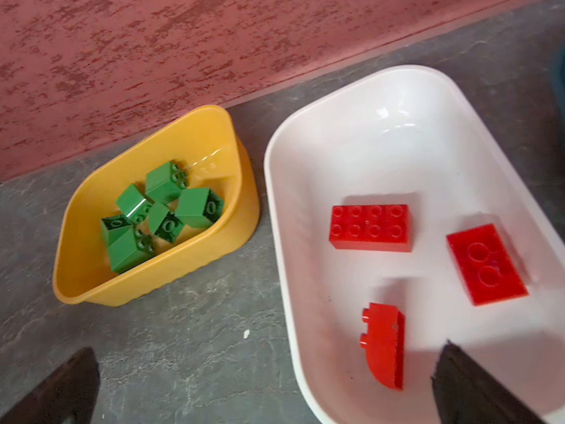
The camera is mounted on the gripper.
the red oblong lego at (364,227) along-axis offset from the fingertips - 173 mm
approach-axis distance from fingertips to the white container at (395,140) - 244 mm
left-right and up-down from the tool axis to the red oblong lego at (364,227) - Right 88 mm; down 78 mm
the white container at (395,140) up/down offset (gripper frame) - Down 34 mm
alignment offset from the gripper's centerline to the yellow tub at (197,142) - Left 76 mm; down 75 mm
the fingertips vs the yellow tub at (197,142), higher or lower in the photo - Lower
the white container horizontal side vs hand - Right
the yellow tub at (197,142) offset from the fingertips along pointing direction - 342 mm
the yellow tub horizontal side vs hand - Left
